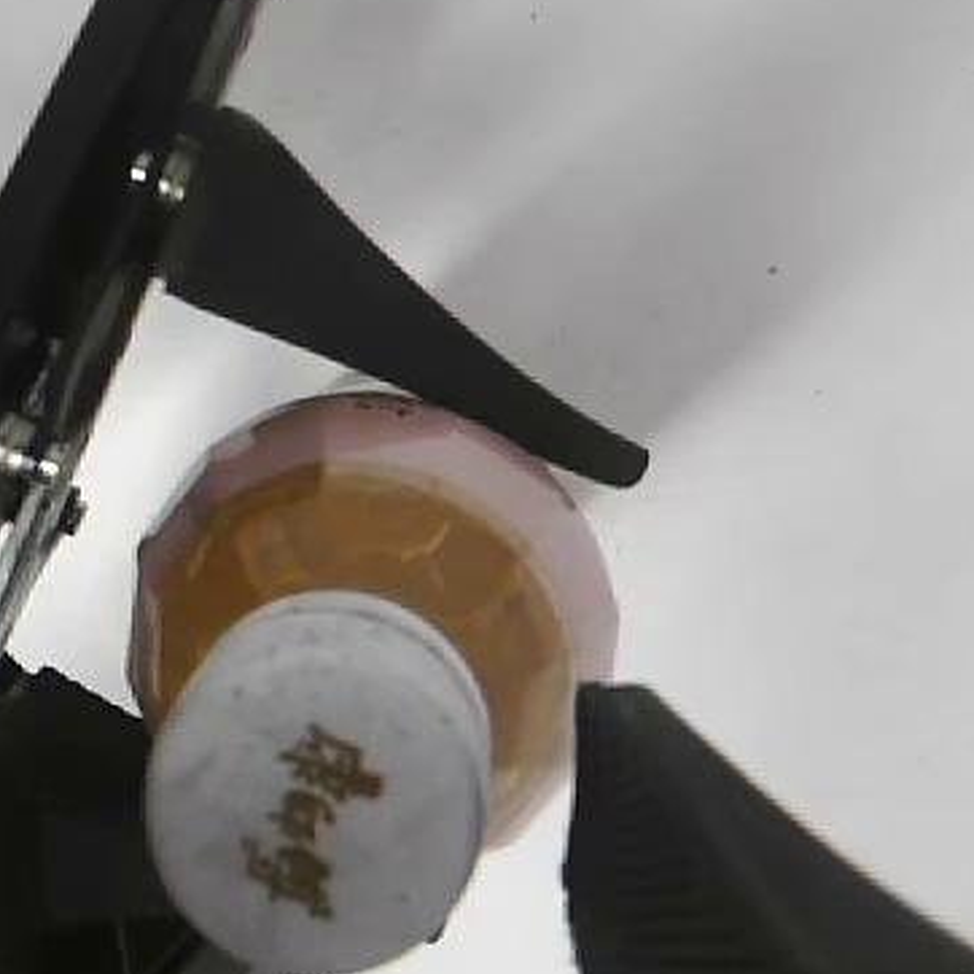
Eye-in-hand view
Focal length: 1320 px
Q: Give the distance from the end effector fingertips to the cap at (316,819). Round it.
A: roughly 1 cm
